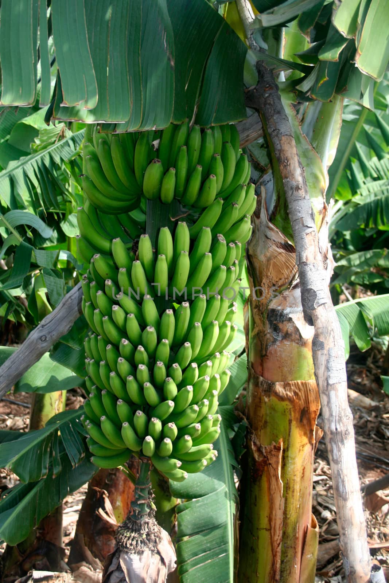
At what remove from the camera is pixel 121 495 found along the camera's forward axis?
2305 mm

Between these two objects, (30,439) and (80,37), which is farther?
(30,439)

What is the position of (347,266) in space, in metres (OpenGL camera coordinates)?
(1.48, 0.25, -4.22)

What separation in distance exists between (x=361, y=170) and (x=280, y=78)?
152cm

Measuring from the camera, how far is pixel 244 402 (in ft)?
5.90

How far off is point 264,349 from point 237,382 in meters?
0.56

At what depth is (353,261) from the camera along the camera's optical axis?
411 cm

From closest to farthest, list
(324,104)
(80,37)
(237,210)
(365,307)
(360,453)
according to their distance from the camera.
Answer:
1. (80,37)
2. (237,210)
3. (324,104)
4. (365,307)
5. (360,453)

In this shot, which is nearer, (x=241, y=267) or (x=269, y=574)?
(x=241, y=267)

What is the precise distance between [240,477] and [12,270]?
1.22m

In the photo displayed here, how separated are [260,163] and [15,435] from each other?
1.52 meters

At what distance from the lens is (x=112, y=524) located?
217cm

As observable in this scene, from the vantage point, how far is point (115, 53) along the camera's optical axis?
3.37 feet

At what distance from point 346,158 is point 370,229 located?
7.00 feet

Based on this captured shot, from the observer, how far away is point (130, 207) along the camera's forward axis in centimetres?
127

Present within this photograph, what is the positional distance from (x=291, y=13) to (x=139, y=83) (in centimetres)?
48

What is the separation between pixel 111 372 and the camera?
1.08 m

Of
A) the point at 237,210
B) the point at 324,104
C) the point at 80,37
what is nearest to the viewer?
the point at 80,37

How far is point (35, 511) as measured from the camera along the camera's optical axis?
1622 mm

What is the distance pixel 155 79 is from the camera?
3.50 ft

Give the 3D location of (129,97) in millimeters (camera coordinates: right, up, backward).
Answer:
(-151, 450, -1013)

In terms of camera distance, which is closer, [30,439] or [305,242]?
[305,242]

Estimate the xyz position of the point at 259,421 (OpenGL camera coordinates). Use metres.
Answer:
(0.24, -0.48, -1.62)
